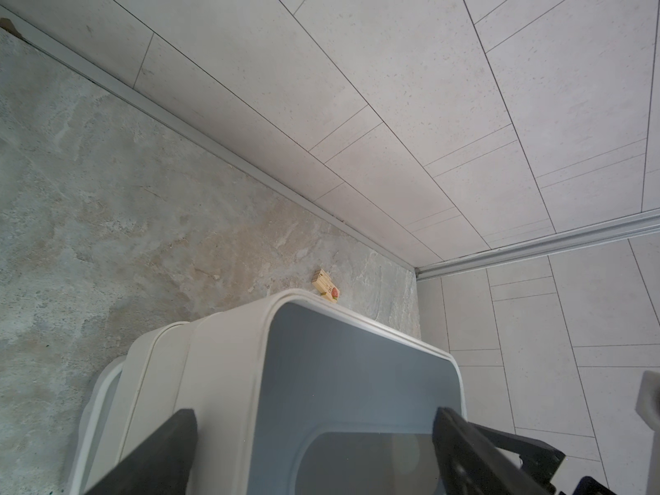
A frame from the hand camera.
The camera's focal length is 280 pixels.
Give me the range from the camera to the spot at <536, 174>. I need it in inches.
19.2 in
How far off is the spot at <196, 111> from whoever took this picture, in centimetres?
38.9 cm
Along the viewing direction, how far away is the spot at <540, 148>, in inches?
17.3 in
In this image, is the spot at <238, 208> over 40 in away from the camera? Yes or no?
no
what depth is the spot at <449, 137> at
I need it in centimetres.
42.5 cm
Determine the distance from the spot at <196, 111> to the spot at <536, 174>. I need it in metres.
0.547 m
